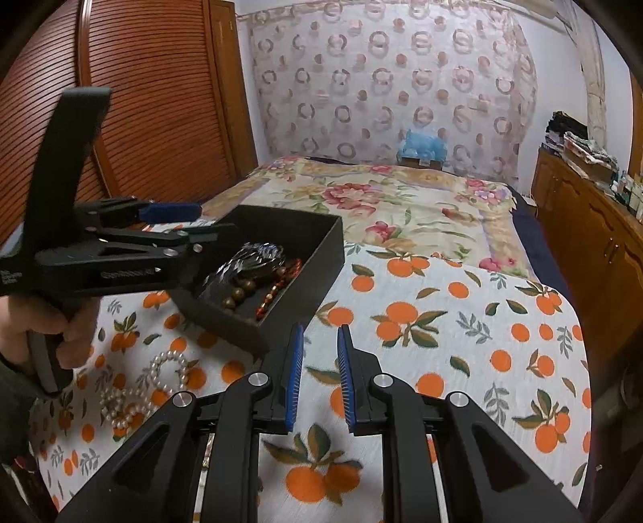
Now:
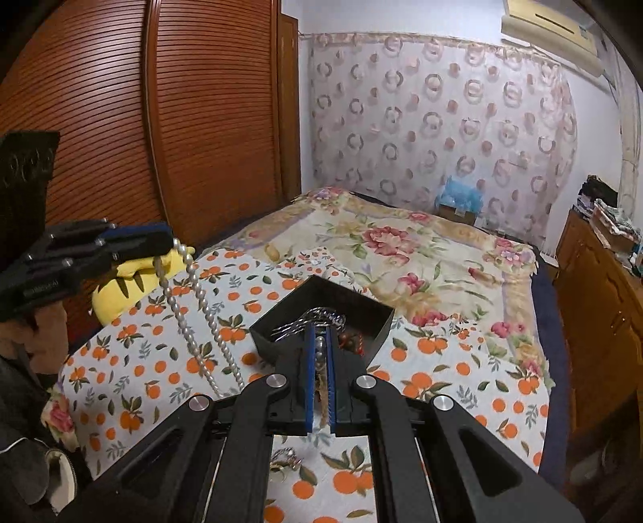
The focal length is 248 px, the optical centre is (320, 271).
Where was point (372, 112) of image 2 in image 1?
[319, 78]
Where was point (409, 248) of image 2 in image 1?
[374, 199]
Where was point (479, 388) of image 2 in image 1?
[488, 313]
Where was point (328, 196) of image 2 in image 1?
[283, 164]
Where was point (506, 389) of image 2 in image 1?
[524, 310]
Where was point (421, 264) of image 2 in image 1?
[389, 211]
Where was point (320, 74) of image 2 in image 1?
[262, 51]
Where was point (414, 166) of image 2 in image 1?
[370, 125]
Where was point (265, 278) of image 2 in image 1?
hidden
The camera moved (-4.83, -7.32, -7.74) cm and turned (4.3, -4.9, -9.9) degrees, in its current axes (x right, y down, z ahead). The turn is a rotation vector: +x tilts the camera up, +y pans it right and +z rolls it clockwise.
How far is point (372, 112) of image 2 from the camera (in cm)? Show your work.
Same point in image 1: (319, 78)
Lens distortion: too large to triangulate
Depth ≈ 171.7 cm
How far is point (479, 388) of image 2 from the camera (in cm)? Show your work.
Same point in image 1: (488, 313)
Lens distortion: too large to triangulate
Depth ≈ 24.6 cm
